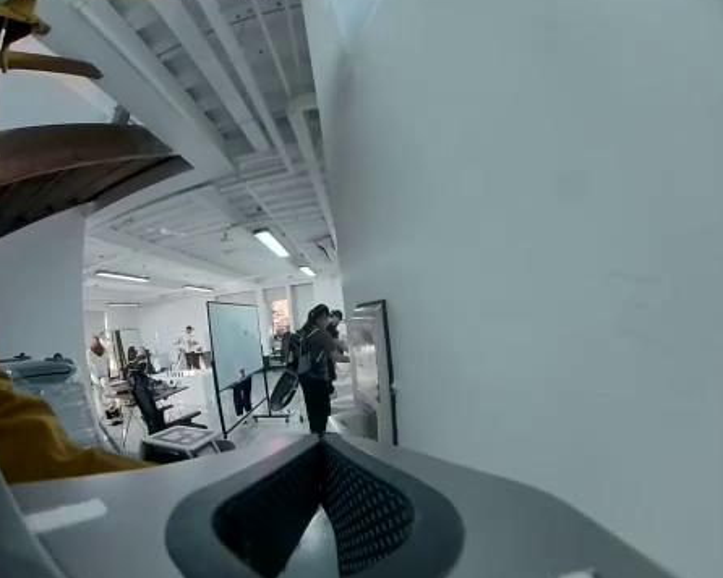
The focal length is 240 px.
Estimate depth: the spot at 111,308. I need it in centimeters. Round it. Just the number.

282

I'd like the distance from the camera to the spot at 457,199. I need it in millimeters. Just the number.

136

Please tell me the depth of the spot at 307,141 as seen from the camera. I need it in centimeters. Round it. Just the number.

138

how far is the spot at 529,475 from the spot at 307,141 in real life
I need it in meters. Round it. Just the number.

1.68

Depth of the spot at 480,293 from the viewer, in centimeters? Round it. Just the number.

13

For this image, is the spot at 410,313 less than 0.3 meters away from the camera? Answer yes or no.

yes

